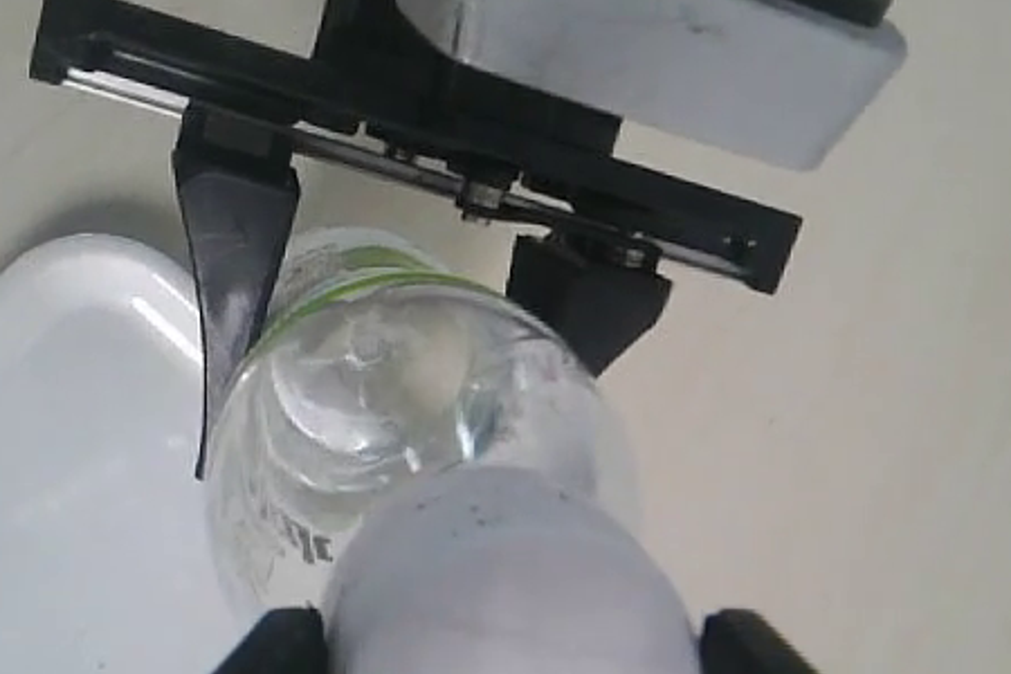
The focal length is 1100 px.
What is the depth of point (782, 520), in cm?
45.0
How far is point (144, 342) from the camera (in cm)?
31.4
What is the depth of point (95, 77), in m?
0.210
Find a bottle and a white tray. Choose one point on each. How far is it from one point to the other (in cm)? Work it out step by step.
Bottle: pixel (394, 371), depth ≈ 17.1 cm
White tray: pixel (7, 607), depth ≈ 29.5 cm
Gap in the image plane ≈ 12.9 cm
Depth gap = 29.5 - 17.1 = 12.4 cm
Straight-line distance = sqrt(gap in the image plane^2 + depth gap^2) = sqrt(12.9^2 + 12.4^2) = 17.9 cm
